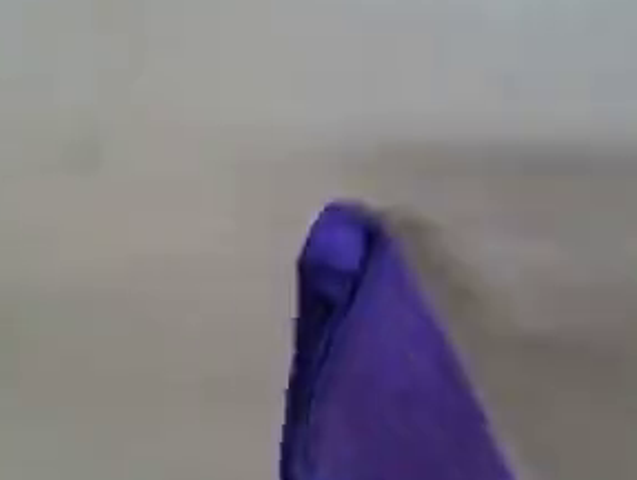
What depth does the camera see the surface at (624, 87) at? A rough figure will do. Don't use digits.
Three hundred fifty-three millimetres.

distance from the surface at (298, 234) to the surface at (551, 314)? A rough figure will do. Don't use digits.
One hundred twenty-four millimetres.

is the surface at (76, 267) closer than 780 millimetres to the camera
Yes.

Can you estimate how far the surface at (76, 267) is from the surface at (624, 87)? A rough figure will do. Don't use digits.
Two hundred seventy-nine millimetres.

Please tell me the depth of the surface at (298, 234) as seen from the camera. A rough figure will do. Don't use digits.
Four hundred eleven millimetres.

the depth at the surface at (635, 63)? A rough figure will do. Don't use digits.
Three hundred forty-nine millimetres.

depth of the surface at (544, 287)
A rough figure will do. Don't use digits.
Three hundred eighty-one millimetres.

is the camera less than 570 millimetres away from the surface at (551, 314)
Yes.

